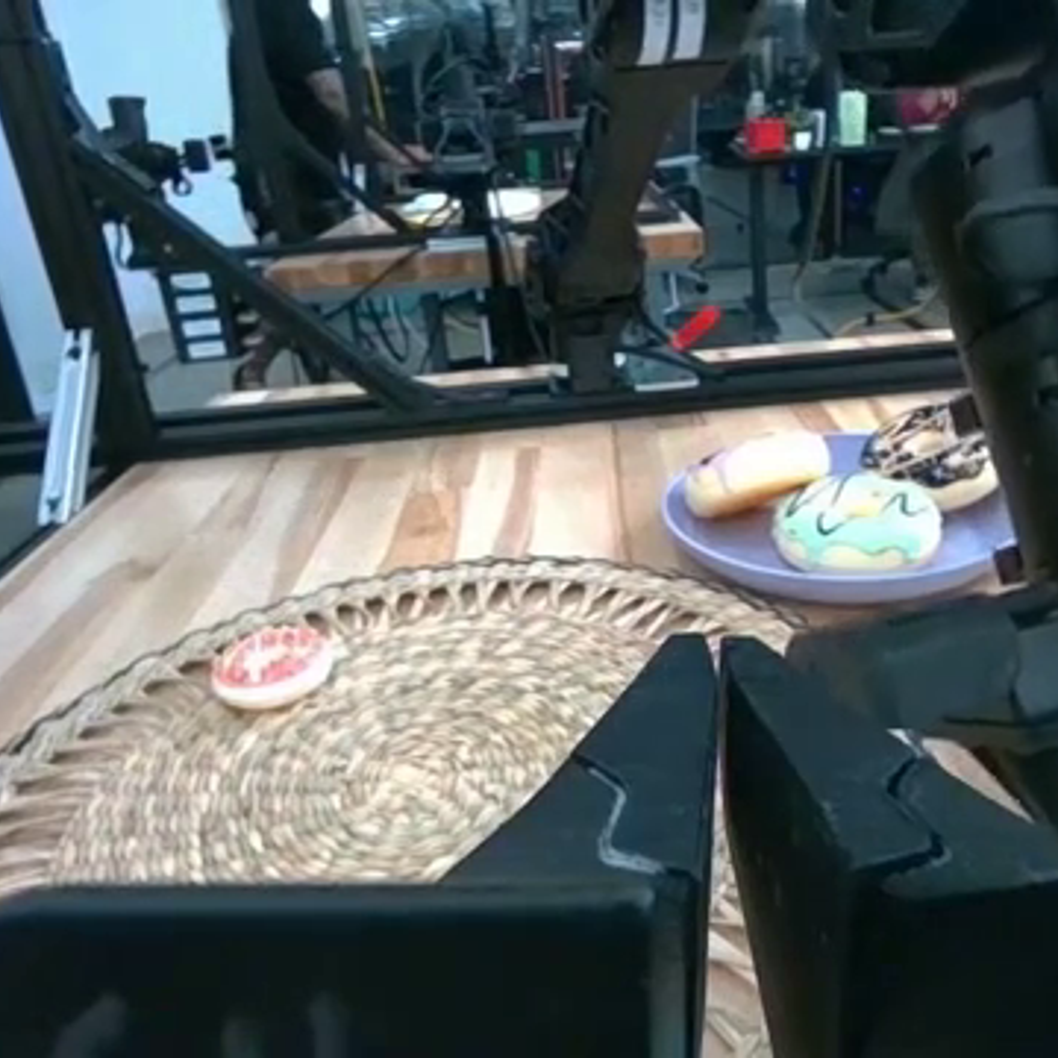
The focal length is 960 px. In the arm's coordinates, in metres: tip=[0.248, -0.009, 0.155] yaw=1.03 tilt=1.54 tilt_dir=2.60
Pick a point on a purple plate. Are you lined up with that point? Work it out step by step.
Purple plate: at (733, 542)
Where the gripper would land if it went straight down: below the picture
Gap right in the picture ≈ 0.023 m
Gap up in the picture ≈ 0.377 m
Picture right, in the arm's axes = (cos(yaw), sin(yaw)) = (cos(1.03), sin(1.03)) = (0.515, 0.857)
Picture up, in the arm's axes = (-sin(yaw), cos(yaw)) = (-0.857, 0.515)
Move = gap right · picture right + gap up · picture up = 0.023 · (0.515, 0.857) + 0.377 · (-0.857, 0.515) = (-0.311, 0.214) m
Target = tip + move = (0.248, -0.009) + (-0.311, 0.214) = (-0.063, 0.205) m
Distance to move = √((-0.311)² + 0.214²) = 0.378 m
Lined up (within 0.02 m)? 0.378 ≥ 0.02, so no
